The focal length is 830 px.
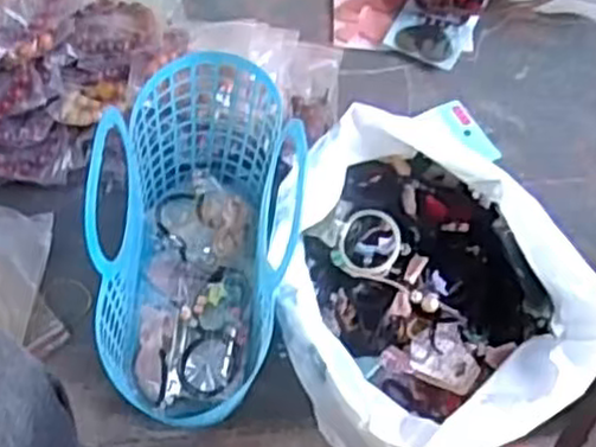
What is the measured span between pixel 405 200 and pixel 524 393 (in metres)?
0.18

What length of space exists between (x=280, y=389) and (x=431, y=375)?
0.397ft

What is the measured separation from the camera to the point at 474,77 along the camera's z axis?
87.5cm

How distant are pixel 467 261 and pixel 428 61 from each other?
26.9 centimetres

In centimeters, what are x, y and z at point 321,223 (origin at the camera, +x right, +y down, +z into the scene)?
(1.6, 0.1, 67.2)

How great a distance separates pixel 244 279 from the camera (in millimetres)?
666

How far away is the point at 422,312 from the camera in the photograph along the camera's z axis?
0.68m

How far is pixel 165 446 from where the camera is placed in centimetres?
67.5

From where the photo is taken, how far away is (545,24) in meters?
0.92

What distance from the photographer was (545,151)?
83.4 centimetres

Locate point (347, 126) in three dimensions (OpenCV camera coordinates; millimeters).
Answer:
(35, -73, 651)

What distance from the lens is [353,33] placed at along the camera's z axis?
2.898 feet

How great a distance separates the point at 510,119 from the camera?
852mm

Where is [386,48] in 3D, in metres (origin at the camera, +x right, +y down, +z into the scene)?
(0.086, -0.177, 0.871)

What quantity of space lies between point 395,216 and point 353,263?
0.05 metres

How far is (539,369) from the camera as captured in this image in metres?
0.61
